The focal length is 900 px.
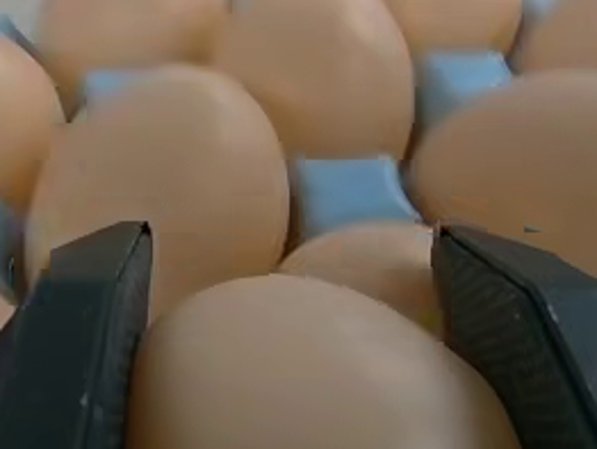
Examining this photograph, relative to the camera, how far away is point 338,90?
6.53 inches

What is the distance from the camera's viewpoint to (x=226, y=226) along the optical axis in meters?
0.136

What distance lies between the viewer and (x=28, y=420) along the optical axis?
0.206 ft

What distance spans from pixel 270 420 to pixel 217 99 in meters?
0.087

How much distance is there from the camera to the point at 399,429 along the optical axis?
73mm

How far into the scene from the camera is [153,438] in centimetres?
7.6

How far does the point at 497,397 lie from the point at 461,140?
0.286ft

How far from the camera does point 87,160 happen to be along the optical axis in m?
0.142

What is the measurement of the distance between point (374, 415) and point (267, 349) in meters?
0.011

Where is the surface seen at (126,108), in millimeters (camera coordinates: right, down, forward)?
(-29, -20, 150)

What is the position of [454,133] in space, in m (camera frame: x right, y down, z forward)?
(0.028, -0.017, 0.164)

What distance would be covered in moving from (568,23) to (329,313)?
113 millimetres

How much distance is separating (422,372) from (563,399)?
0.013 meters

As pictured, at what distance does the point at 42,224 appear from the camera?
5.47 inches

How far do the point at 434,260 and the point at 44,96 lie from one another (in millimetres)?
93

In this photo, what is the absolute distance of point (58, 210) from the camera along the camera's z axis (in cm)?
13.8

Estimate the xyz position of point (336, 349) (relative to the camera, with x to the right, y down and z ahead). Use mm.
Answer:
(3, 11, 78)

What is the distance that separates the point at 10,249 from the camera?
149 millimetres
